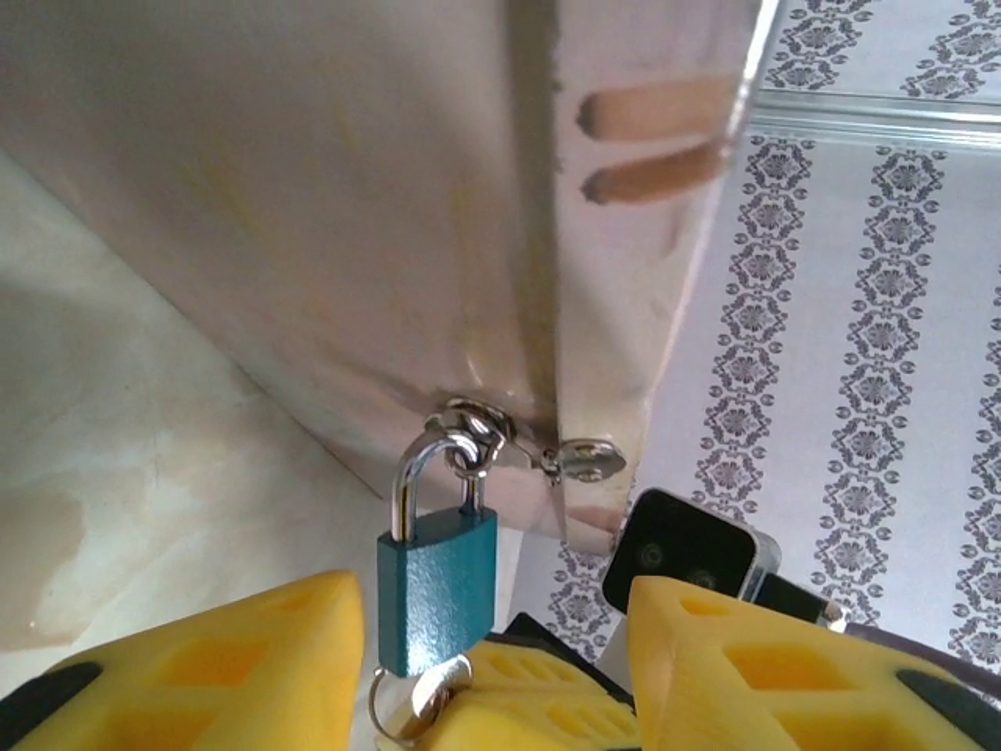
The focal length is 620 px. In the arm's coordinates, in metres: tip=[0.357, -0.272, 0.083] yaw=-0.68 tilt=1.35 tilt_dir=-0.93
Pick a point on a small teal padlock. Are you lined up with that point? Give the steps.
Small teal padlock: at (437, 587)
Going straight down, the gripper lands at: (120, 519)
Gap right in the picture ≈ 0.007 m
Gap up in the picture ≈ -0.011 m
Picture right, in the arm's axes = (cos(yaw), sin(yaw)) = (cos(-0.68), sin(-0.68)) = (0.778, -0.629)
Picture up, in the arm's axes = (-sin(yaw), cos(yaw)) = (0.629, 0.778)
Move = gap right × picture right + gap up × picture up = 0.007 × (0.778, -0.629) + (-0.011) × (0.629, 0.778) = (-0.001, -0.013) m
New position = tip + move = (0.357, -0.272) + (-0.001, -0.013) = (0.356, -0.285) m
Length of the move = √((-0.001)² + (-0.013)²) = 0.013 m
Lined up (within 0.02 m)? 0.013 < 0.02, so yes
